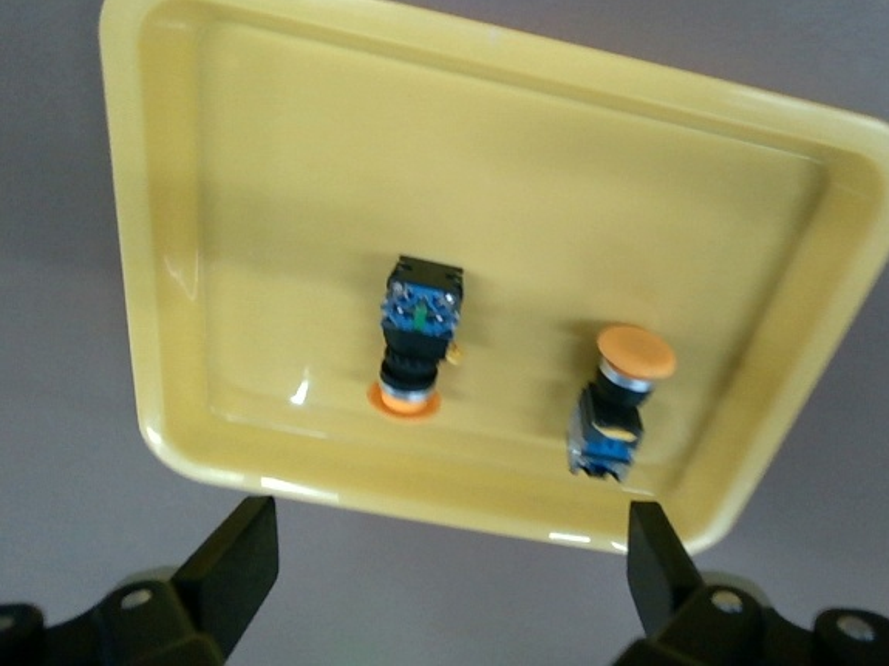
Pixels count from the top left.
> which is tinier in reality, the yellow tray located at (311, 133) or the orange-yellow cap located at (634, 349)?
orange-yellow cap
> From the camera's view, to reach the yellow tray located at (311, 133), which way must the orange-yellow cap located at (634, 349) travel horizontally?
left
> Against the orange-yellow cap located at (634, 349), is the yellow tray located at (311, 133) down or up in the picture?
up
